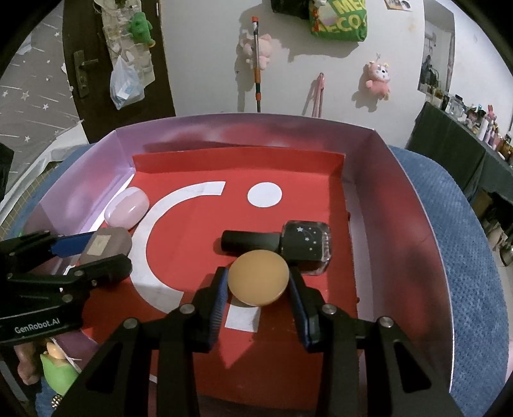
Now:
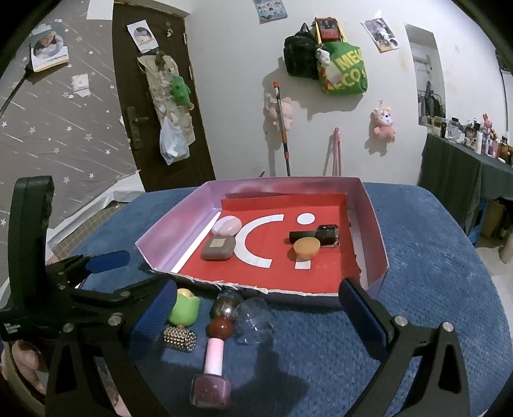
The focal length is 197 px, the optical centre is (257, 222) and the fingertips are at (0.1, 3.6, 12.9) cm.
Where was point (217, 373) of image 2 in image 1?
out of view
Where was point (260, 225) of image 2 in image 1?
[180, 202]
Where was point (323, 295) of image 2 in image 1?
out of view
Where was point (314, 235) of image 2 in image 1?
[277, 246]
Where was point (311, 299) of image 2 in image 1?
out of view
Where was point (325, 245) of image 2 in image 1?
[299, 272]
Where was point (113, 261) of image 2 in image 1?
out of view
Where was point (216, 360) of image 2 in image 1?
out of view
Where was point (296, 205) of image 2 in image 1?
[250, 165]
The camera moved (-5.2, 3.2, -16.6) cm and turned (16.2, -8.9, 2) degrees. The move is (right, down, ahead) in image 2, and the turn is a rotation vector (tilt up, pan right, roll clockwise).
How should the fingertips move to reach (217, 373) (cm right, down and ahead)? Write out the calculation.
Match in image 1: out of view, so can't triangulate
Depth: about 14.1 cm
Right of the camera: about -3.7 cm
Down from the camera: about 14.0 cm
From the fingertips = (right, down, depth) - fingertips = (-3.7, 14.0, 14.1) - (0.1, 3.6, 12.9) = (-3.8, 10.4, 1.2) cm
Between the fingers? no
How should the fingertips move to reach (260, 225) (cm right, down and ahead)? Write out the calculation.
Match in image 1: (180, 202)
Lens distortion: small
Corrected for the turn = (180, 202) rotated by (-16.2, 8.9, -2) degrees = (213, 260)
Shift in x = 213 - 260 = -47 px
Pixels from centre = 213 - 257 = -44 px
Depth = (focal length * move right - pixels from centre * move ahead) / shift = (197 * (-5.2) - (-44) * (-16.6)) / (-47) = (-1024.4 - 730.4) / (-47) = -1754.8 / (-47) = 37.3 cm
Right of the camera = (x - centre x) * depth / focal length = (260 - 257) * 37.3 / 197 = 0.6 cm
Down from the camera = (y - centre y) * depth / focal length = (225 - 222) * 37.3 / 197 = 0.6 cm
From the fingertips = (right, down, depth) - fingertips = (0.6, 0.6, 37.3) - (0.1, 3.6, 12.9) = (0.5, -3.0, 24.4) cm
Between the fingers? no
